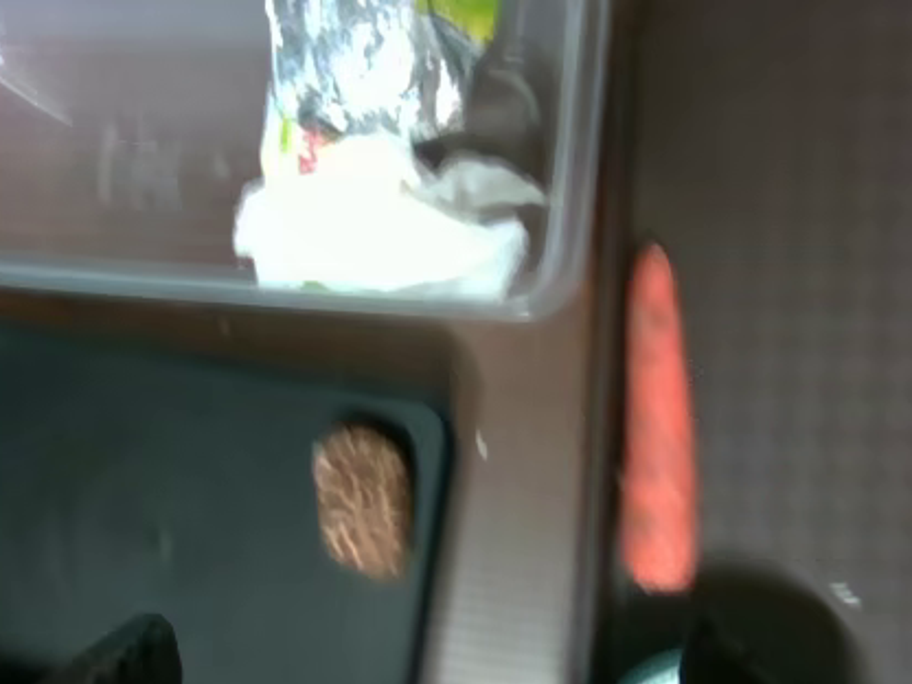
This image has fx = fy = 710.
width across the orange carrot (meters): 0.024
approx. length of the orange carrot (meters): 0.136
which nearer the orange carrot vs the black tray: orange carrot
